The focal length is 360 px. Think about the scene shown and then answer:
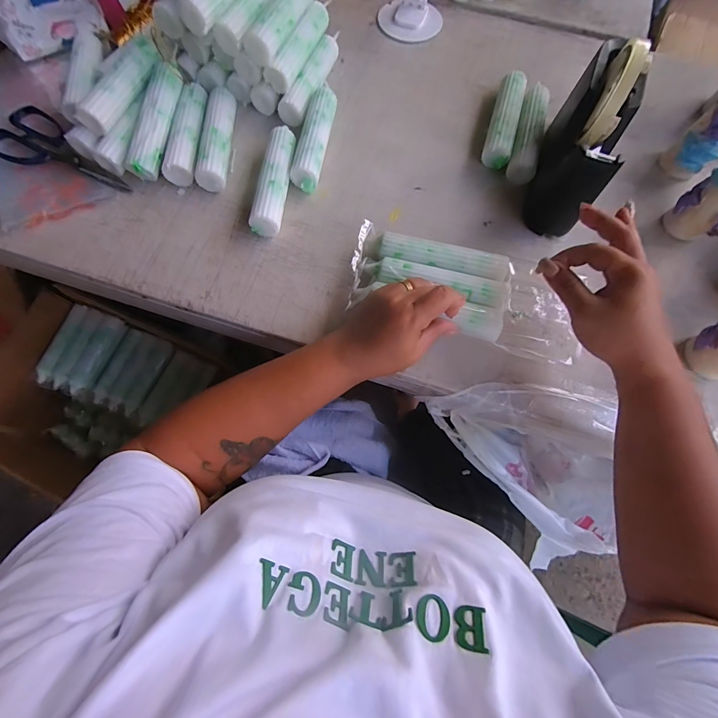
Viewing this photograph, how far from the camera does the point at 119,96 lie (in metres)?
0.416

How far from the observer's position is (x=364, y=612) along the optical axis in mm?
201

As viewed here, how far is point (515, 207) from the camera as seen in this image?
0.440 metres

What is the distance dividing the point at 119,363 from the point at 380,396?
527mm

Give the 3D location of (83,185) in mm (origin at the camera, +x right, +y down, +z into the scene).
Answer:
(-332, -209, 426)

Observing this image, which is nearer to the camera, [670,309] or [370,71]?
[670,309]

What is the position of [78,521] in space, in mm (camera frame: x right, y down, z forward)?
(-179, 104, 224)

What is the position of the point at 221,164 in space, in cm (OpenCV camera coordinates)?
(-16.2, -22.9, 42.0)

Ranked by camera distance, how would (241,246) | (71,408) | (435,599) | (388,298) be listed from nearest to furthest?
(435,599) < (388,298) < (241,246) < (71,408)

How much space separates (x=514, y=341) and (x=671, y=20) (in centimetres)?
68.7

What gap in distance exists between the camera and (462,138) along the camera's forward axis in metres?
0.474

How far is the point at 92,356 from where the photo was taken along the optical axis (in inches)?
25.66

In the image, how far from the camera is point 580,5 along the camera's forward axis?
56.7cm

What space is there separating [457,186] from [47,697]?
0.532 meters

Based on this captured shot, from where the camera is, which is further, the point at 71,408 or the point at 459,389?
the point at 71,408

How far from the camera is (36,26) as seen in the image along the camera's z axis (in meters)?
0.477

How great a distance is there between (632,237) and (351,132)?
13.64 inches

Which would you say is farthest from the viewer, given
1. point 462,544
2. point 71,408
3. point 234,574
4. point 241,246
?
point 71,408

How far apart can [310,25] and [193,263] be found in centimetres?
33.9

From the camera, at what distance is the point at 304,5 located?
441mm

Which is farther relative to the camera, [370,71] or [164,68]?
[370,71]

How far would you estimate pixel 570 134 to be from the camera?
1.308ft

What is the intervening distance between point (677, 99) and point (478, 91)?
0.269 m
